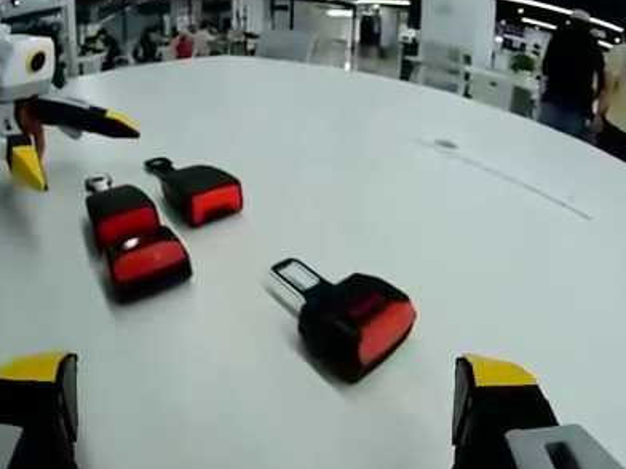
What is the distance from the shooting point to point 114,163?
347mm

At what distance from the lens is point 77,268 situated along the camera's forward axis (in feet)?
0.642

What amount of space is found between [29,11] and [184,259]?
2404 millimetres

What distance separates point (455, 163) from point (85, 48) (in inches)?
204.10

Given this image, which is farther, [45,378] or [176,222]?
[176,222]

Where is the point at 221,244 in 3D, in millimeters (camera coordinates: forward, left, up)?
(240, 66, -8)

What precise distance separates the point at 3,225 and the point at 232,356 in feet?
0.850

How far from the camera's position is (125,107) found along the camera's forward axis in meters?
0.589

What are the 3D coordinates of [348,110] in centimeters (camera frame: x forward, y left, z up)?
(60.3, -7.2, 22.8)

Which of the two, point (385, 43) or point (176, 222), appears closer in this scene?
point (176, 222)

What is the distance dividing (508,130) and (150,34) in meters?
5.900

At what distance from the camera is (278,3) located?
5.190m

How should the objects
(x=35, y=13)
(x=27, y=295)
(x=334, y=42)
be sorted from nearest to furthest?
(x=27, y=295), (x=35, y=13), (x=334, y=42)

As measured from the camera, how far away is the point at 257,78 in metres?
0.890

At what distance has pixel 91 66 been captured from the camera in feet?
9.057

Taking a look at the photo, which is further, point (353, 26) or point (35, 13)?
point (353, 26)

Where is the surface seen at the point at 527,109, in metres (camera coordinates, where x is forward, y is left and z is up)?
(2.478, -2.012, 1.036)

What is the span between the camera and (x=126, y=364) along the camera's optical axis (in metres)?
0.146

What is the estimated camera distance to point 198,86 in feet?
2.558

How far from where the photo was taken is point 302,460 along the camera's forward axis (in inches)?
4.78

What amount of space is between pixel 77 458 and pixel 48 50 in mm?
362

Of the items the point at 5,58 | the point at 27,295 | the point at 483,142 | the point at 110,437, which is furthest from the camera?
the point at 483,142

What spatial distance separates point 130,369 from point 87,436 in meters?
0.045
